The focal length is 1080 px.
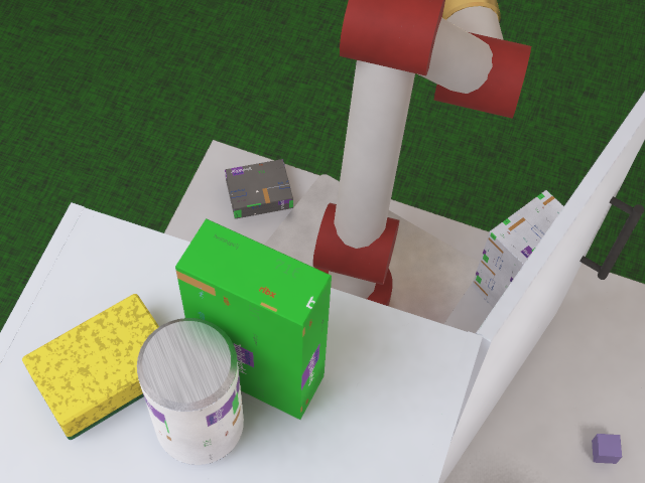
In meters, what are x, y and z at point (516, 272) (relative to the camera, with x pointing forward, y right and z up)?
(1.350, 0.241, -0.038)

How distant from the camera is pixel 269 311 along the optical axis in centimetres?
67.2

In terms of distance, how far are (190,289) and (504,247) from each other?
2.320 ft

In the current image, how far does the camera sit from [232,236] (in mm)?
695

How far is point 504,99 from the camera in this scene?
118.2 centimetres

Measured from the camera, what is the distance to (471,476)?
1.349 m

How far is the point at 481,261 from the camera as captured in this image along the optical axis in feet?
4.631

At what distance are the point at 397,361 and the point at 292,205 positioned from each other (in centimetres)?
70.6

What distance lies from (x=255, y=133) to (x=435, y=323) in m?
1.649

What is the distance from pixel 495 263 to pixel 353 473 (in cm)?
63.5

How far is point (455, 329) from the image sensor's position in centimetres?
85.5

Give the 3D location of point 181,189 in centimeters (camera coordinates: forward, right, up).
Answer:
(238.0, -31.1, 11.5)

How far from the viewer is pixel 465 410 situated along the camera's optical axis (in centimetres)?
99.8

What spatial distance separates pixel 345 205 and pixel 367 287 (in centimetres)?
16.6

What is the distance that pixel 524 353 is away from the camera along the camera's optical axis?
4.362ft

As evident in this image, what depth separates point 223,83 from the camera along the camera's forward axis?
2.526 meters

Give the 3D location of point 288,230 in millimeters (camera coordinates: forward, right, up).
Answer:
(1513, -47, 15)
